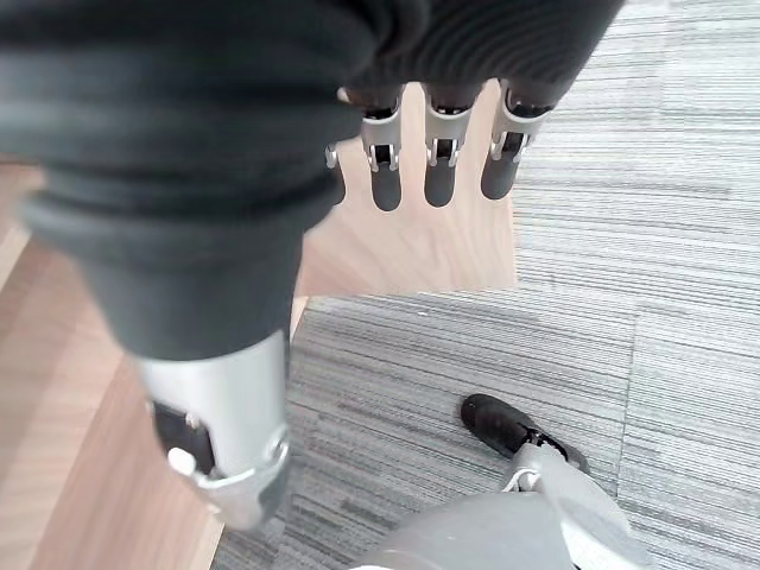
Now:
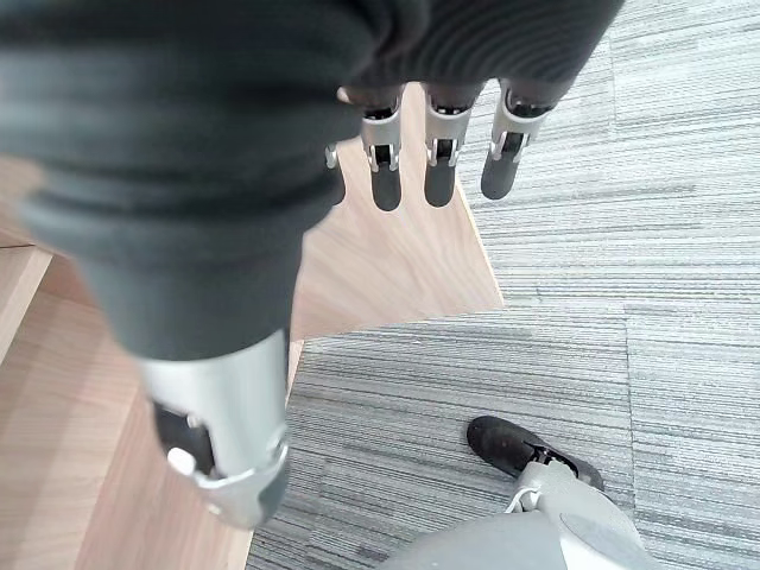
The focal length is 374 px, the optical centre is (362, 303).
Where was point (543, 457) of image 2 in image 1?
[535, 440]
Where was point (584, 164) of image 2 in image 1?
[622, 151]
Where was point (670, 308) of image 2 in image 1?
[683, 310]
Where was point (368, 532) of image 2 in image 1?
[354, 488]
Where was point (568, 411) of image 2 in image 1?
[564, 398]
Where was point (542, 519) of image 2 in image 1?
[543, 502]
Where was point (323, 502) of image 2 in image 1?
[312, 455]
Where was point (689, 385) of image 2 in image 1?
[688, 387]
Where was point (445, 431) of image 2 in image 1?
[440, 403]
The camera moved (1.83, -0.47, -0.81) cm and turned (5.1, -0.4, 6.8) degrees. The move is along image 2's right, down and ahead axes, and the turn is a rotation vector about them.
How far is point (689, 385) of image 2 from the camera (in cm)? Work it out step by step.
Same point in image 1: (688, 387)
Lens distortion: small
With the camera's turn undone = (688, 387) rotated by (-5.1, 0.4, -6.8) degrees = (709, 382)
Parallax in x = 709 - 689 = 20 px
Pixels from centre = 709 - 362 = 347 px
Depth = (focal length * move right - pixels from centre * move ahead) / parallax = (374 * 1.83 - 347 * (-0.81)) / 20 = (684.42 - (-281.07)) / 20 = 965.49 / 20 = 48.3 cm
